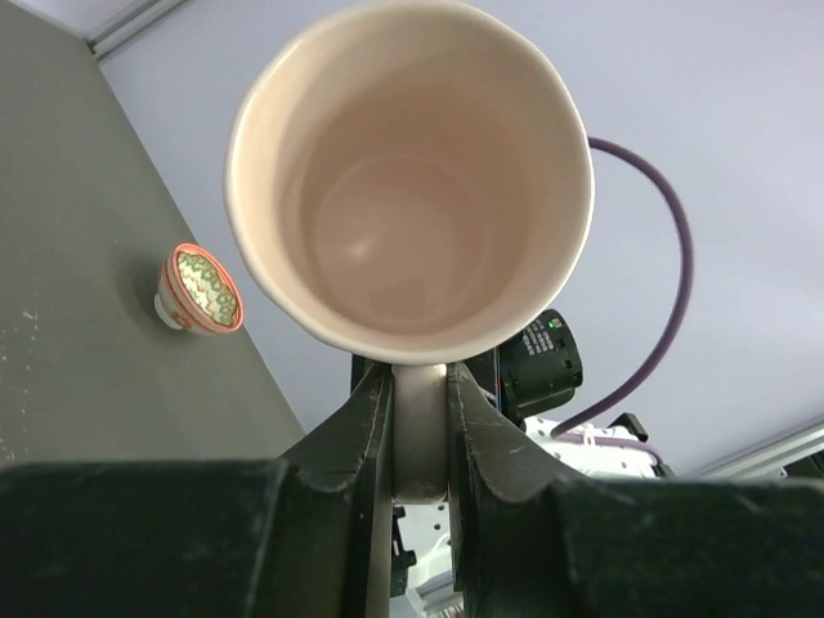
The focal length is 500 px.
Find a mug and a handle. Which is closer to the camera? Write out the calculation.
Mug: pixel (410, 164), depth ≈ 16.6 cm
Handle: pixel (419, 415), depth ≈ 12.8 cm
Compare the depths: 12.8 < 16.6
Closer to the camera: handle
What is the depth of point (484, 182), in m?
0.159
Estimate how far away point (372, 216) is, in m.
0.167
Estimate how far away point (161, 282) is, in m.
0.542
